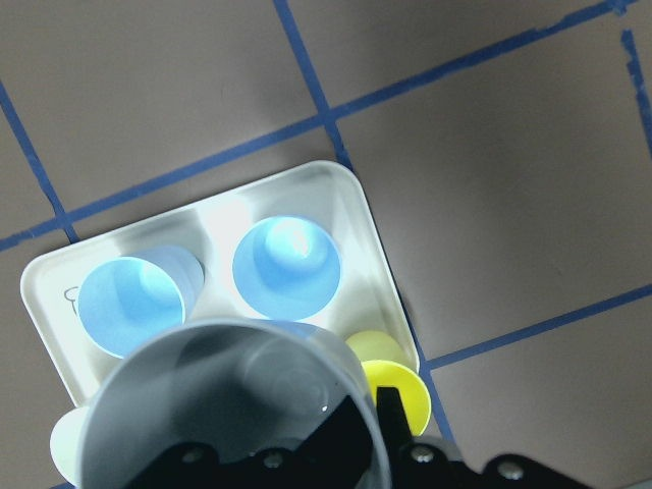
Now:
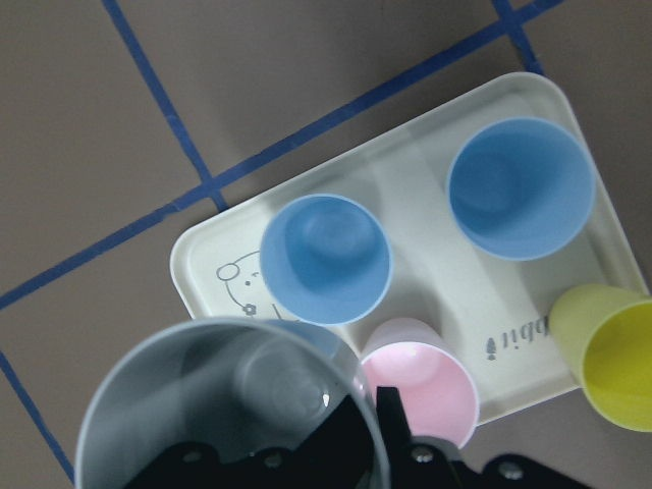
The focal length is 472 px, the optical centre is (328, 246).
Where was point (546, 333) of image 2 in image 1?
hidden
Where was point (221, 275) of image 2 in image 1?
[68, 296]
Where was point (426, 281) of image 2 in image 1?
[245, 318]
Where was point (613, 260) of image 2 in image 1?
[393, 315]
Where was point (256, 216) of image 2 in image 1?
[103, 250]
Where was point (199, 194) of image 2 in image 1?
[53, 225]
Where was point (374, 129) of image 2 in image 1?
[209, 189]
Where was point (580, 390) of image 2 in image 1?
hidden
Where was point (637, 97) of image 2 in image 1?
[421, 189]
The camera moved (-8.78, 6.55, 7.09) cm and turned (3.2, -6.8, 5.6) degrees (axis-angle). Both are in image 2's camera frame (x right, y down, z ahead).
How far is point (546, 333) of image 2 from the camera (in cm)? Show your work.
Same point in image 1: hidden, so can't triangulate
Depth by eye ~ 34.4 cm
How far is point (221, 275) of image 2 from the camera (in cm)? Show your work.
Same point in image 1: (68, 296)
Lens distortion: small
With the camera's turn undone = (68, 296) rotated by (-3.2, 6.8, -5.6) degrees = (142, 341)
Parallax in x = 142 - 221 = -79 px
Pixels from centre = 142 - 328 = -186 px
Depth = (focal length * move right - pixels from centre * move ahead) / parallax = (472 * (-8.78) - (-186) * 7.09) / (-79) = (-4144.16 - (-1318.74)) / (-79) = -2825.42 / (-79) = 35.8 cm
